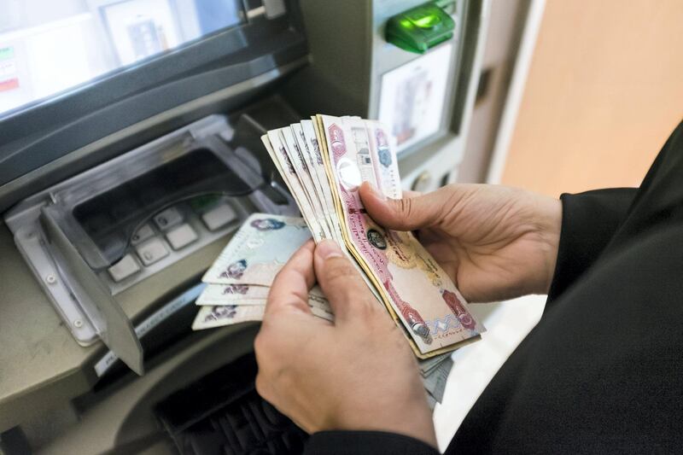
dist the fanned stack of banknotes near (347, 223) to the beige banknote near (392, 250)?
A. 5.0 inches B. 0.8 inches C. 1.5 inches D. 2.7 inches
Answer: C
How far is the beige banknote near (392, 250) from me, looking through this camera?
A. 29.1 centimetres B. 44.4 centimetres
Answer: B
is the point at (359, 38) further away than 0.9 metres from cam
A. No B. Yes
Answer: A
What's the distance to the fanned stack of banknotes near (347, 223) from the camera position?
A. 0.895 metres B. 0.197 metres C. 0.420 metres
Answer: C
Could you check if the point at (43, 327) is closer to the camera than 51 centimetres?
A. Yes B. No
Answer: A
